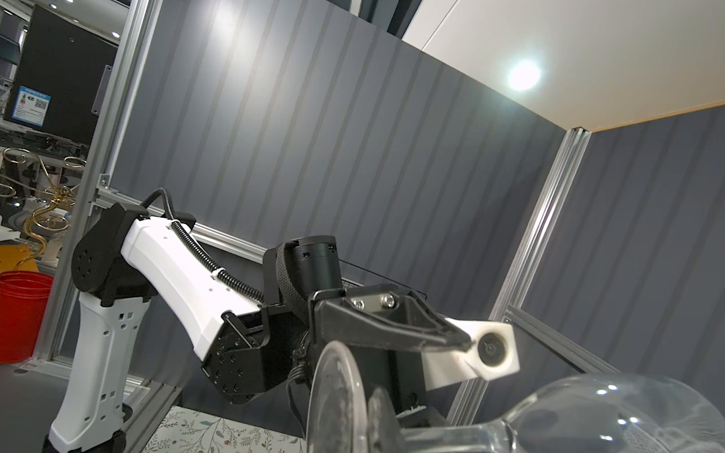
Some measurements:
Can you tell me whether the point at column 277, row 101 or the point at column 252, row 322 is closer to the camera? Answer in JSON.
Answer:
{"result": "point at column 252, row 322"}
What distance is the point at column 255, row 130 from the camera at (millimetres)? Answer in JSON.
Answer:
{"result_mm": 690}
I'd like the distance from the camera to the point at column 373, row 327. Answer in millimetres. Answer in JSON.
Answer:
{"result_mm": 145}
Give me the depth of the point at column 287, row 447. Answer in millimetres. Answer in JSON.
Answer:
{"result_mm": 688}
